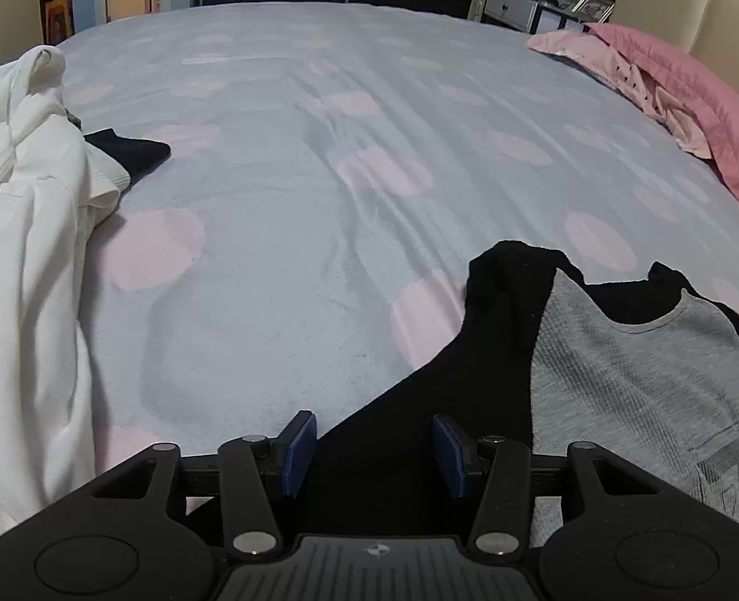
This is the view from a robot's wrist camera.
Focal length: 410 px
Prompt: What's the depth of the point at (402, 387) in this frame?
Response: 0.16 meters.

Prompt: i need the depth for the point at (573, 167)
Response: 0.38 meters.

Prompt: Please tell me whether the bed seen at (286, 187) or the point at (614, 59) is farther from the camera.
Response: The point at (614, 59).

